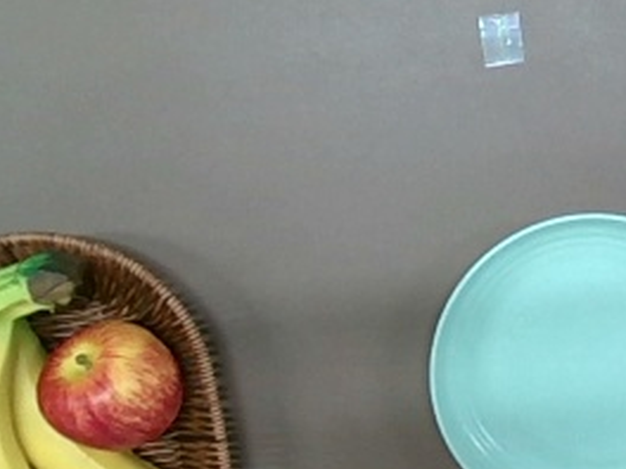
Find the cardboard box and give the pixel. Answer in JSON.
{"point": null}
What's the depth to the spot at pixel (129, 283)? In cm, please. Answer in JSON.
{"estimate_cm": 58.0}
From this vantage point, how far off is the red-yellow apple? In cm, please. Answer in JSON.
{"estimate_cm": 54.0}
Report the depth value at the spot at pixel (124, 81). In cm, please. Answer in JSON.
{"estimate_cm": 58.9}
